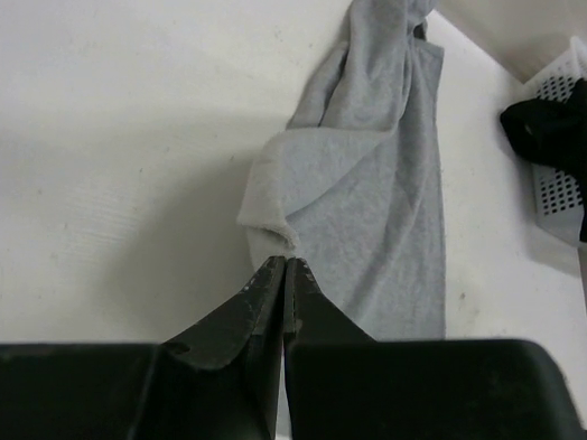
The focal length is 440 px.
* **distant one of the spot at pixel 356,150, the spot at pixel 105,261:** spot at pixel 356,150
* **distant one of the spot at pixel 397,45, the spot at pixel 59,336:** spot at pixel 397,45
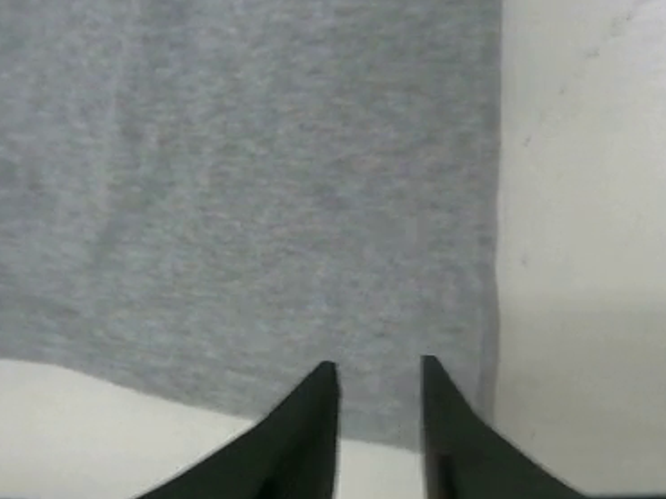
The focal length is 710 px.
* **distant one of the spot at pixel 532,411, the spot at pixel 189,275:** spot at pixel 189,275
* **distant one of the spot at pixel 277,438, the spot at pixel 426,332:** spot at pixel 426,332
